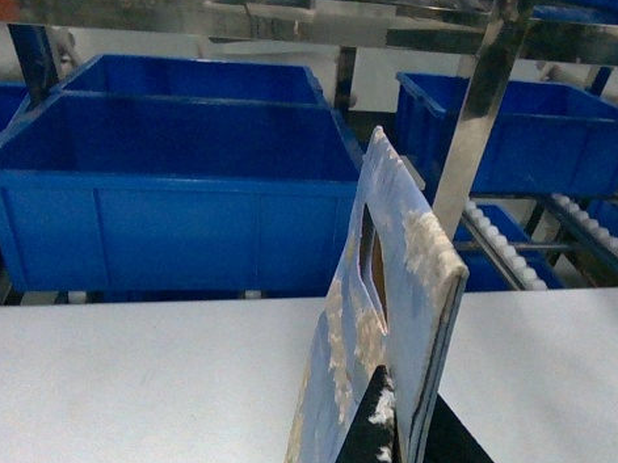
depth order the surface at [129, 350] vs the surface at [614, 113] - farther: the surface at [614, 113]
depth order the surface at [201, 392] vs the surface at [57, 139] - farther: the surface at [57, 139]
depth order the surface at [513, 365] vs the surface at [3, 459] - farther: the surface at [513, 365]
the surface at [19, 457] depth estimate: 0.483 meters
